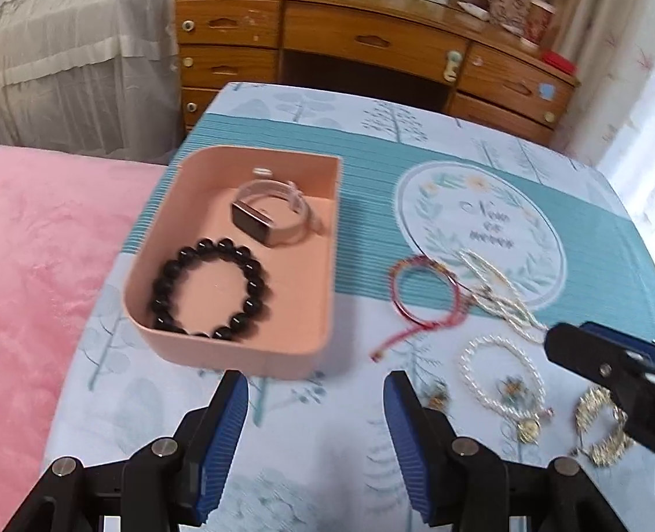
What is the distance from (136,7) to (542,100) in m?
1.234

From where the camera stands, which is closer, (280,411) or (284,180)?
(280,411)

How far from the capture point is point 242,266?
10.30 inches

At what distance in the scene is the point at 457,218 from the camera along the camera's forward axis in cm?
34.3

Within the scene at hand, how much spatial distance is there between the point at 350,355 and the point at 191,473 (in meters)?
0.179

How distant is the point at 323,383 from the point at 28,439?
0.348 m

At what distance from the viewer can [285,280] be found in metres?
0.267

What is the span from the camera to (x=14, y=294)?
0.351 m

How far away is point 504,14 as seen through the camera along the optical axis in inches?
36.99

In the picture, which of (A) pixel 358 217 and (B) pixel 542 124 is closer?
(A) pixel 358 217

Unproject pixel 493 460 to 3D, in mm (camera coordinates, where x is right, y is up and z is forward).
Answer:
(39, -44, 67)

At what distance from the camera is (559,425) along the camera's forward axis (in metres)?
0.218

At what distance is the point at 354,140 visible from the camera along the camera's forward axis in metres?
0.403

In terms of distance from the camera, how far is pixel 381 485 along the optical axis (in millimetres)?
185

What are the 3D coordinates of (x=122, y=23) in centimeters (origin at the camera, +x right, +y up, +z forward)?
(-59.3, 72.8, 73.8)

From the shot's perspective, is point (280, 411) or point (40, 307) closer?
point (280, 411)

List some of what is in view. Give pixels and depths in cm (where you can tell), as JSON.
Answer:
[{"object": "red string bracelet", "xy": [423, 291]}, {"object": "long pearl chain", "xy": [497, 288]}, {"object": "watch", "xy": [267, 216]}, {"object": "pearl bracelet", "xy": [500, 381]}, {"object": "pink tray", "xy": [233, 349], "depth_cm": 18.7}, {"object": "black bead bracelet", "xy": [209, 288]}]

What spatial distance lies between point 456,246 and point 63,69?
1325mm
